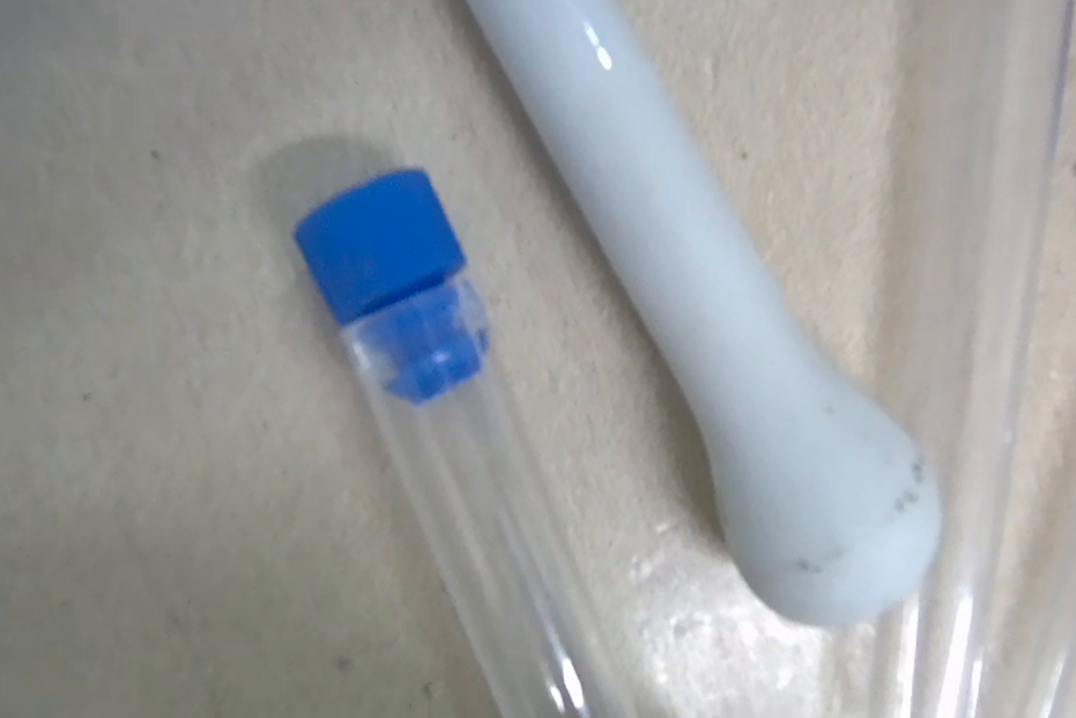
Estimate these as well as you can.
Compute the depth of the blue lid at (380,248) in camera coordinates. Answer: About 81 millimetres
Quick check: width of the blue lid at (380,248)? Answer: About 15 millimetres
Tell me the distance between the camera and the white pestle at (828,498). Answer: About 86 millimetres
